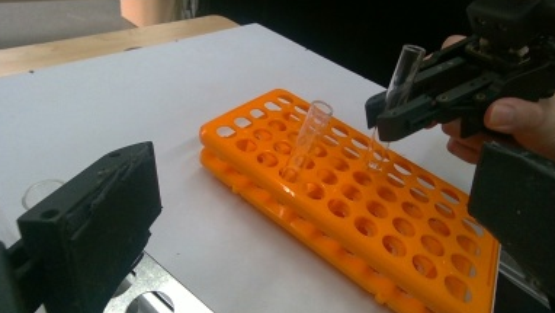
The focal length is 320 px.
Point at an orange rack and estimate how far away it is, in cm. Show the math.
Position in the image: (384, 222)
Endpoints: (213, 120), (493, 291)
Apparent size = sqrt((493 - 213)^2 + (291 - 120)^2) = 328 px
Actual size ≈ 24.2 cm
Distance from the camera = focal length * actual size / apparent size = 320 * 24.2 / 328 = 23.6 cm
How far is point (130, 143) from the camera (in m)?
0.30
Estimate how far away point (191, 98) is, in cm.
38.3
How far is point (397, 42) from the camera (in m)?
1.05
